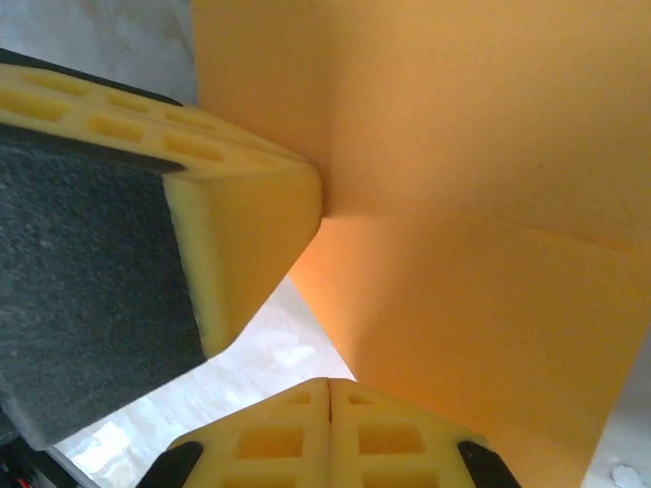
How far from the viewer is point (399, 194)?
82 millimetres

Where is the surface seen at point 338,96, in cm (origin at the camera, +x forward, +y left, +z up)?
(8.1, -0.3, 3.1)

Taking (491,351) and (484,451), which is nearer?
(484,451)

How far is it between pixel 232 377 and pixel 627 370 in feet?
0.36

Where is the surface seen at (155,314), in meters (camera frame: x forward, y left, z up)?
(0.063, 0.027, -0.010)

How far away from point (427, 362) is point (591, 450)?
35 millimetres

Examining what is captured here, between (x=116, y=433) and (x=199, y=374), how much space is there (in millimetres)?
108

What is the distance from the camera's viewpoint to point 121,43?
4.29 inches

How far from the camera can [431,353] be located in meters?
0.09

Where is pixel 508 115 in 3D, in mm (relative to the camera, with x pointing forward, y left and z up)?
(66, -30, 22)

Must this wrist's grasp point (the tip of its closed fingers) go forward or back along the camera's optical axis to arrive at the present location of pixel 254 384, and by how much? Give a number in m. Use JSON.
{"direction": "forward", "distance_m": 0.038}

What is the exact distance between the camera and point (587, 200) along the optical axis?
0.07 metres

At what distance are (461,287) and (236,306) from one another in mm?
45

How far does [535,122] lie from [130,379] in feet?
0.26

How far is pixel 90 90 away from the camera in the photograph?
78 millimetres

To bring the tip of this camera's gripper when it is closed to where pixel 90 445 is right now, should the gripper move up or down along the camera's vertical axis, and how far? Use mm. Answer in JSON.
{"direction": "down", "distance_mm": 87}

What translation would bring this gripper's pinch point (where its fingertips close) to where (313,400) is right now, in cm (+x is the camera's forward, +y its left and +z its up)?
(-1.4, 0.3, 0.5)

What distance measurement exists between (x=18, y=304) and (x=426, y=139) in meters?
0.07

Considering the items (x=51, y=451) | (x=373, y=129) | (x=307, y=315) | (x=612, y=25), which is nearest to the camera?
(x=612, y=25)

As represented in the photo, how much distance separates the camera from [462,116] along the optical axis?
7.0cm

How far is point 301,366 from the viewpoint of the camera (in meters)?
0.12

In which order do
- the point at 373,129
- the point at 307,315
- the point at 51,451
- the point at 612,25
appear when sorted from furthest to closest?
1. the point at 51,451
2. the point at 307,315
3. the point at 373,129
4. the point at 612,25

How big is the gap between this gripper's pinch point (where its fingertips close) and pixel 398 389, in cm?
1.8

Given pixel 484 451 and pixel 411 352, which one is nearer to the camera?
pixel 484 451

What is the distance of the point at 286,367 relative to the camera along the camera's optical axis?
0.12 metres

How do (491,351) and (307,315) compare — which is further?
(307,315)

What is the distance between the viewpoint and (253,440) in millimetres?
71
